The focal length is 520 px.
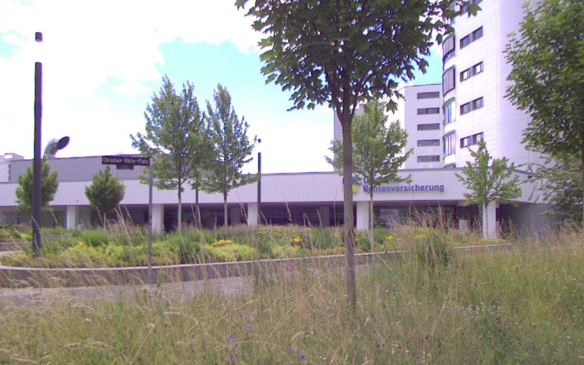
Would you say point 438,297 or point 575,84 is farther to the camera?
point 575,84

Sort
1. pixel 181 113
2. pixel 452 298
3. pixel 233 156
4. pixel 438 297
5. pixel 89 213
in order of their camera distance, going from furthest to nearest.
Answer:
1. pixel 89 213
2. pixel 233 156
3. pixel 181 113
4. pixel 438 297
5. pixel 452 298

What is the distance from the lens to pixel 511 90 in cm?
1286

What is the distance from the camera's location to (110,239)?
13.8 m

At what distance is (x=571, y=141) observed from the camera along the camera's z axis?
12635mm

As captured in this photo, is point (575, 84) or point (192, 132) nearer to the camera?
point (575, 84)

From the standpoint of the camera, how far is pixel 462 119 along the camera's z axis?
54085 mm

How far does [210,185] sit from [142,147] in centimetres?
381

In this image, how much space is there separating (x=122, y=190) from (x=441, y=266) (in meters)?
36.6

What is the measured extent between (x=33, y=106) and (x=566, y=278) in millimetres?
12358

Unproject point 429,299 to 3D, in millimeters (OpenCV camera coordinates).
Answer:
(1882, 1568, 7203)

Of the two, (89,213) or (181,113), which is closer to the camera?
(181,113)

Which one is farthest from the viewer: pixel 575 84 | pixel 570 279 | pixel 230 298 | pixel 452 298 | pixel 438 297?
pixel 575 84

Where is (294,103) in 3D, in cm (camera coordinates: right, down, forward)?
(1, -91, 632)

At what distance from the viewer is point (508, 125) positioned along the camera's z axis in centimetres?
4766

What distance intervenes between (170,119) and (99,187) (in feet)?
79.9

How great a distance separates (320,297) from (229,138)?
16934mm

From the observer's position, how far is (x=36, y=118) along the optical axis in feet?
43.4

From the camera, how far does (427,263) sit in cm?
815

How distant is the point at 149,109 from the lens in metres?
20.5

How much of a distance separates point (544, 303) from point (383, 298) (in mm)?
1999

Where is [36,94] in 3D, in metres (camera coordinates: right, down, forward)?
(-6.65, -2.21, 13.25)

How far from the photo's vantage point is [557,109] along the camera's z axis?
1249cm
